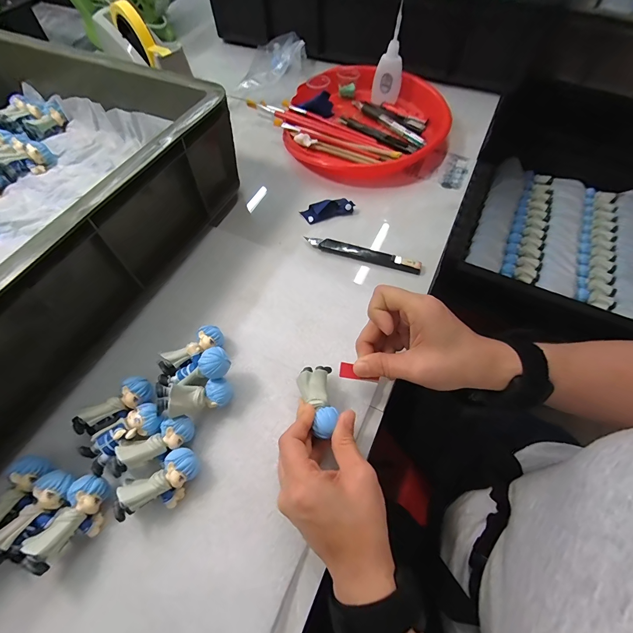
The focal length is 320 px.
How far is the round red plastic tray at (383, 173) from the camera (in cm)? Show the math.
Edges: (282, 132), (449, 132)
Physical span ≈ 25.0 cm
Span in the image = 449 - 282 = 167 px
Depth = focal length * physical span / span in the image = 320 * 25.0 / 167 = 47.9 cm
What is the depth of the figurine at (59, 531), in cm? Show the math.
Edges: (107, 482), (31, 573)
Physical span ≈ 9.0 cm
Span in the image = sqrt((107 - 31)^2 + (573 - 482)^2) = 119 px
Depth = focal length * physical span / span in the image = 320 * 9.0 / 119 = 24.2 cm
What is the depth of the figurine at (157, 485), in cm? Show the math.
Edges: (114, 517), (199, 460)
Physical span ≈ 8.1 cm
Span in the image = sqrt((199 - 114)^2 + (517 - 460)^2) = 102 px
Depth = focal length * physical span / span in the image = 320 * 8.1 / 102 = 25.4 cm
